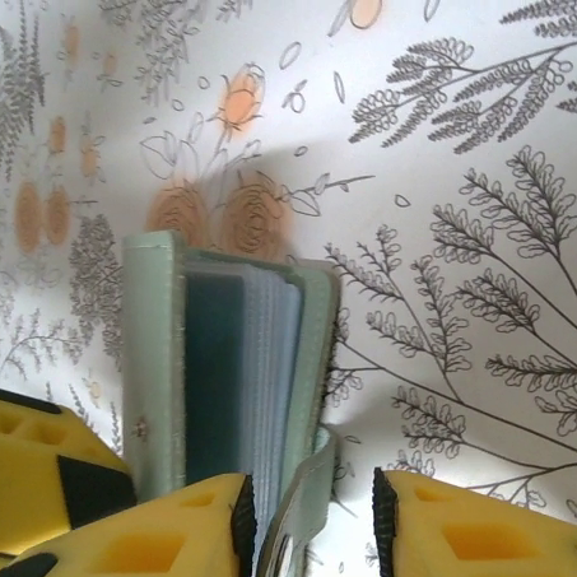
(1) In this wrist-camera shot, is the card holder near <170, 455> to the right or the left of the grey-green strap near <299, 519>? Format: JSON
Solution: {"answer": "left"}
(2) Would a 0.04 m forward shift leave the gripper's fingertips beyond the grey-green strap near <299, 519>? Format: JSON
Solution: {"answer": true}
